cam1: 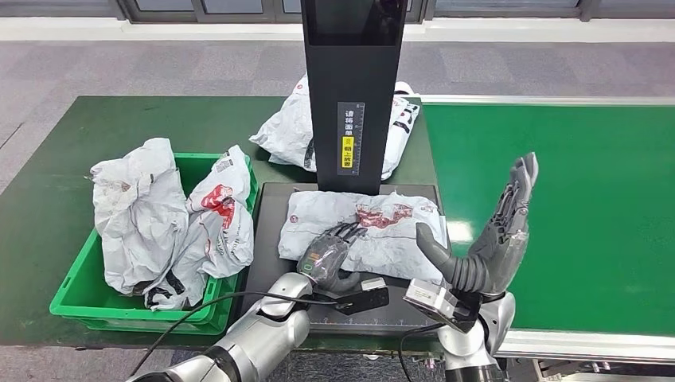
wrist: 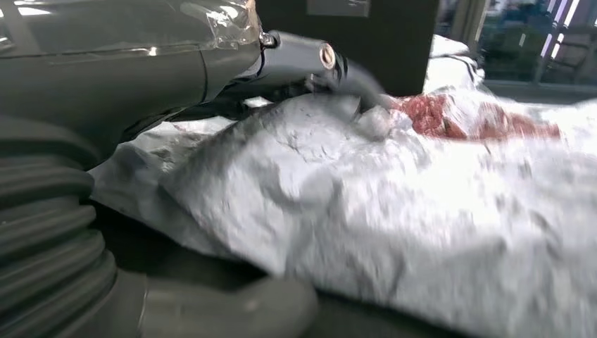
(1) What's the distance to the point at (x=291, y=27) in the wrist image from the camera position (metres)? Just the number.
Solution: 0.230
